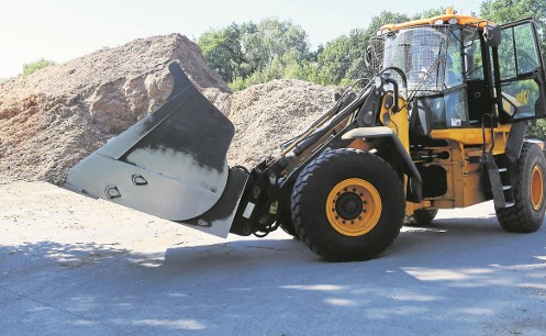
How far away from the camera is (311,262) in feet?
21.7

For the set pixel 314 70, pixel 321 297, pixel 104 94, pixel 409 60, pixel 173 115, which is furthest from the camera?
pixel 314 70

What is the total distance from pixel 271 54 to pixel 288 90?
153 feet

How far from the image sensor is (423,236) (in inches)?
330

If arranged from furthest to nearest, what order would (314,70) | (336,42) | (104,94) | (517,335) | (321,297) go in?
1. (336,42)
2. (314,70)
3. (104,94)
4. (321,297)
5. (517,335)

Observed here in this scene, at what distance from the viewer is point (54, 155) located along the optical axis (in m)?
22.9

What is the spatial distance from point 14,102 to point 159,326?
25030mm

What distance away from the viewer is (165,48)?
30.1 meters

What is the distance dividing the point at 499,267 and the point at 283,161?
252 centimetres

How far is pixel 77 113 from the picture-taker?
26.0 meters

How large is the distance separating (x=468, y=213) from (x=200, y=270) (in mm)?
6415

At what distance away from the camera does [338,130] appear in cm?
733

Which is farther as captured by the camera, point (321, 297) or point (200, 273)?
point (200, 273)

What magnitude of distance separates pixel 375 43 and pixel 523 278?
4.03 meters

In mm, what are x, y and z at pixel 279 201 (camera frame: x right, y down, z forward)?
(72, 365, 6888)

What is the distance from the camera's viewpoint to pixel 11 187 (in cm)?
1977

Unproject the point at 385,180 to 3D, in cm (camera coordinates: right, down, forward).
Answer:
(118, 13, 666)

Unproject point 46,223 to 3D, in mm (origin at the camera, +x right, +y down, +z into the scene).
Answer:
(-4064, 996, 11443)

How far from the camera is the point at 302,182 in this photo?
6416mm

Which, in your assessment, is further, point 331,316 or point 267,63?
point 267,63

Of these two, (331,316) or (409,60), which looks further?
(409,60)

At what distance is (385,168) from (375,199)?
0.34 meters

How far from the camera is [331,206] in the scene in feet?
21.3
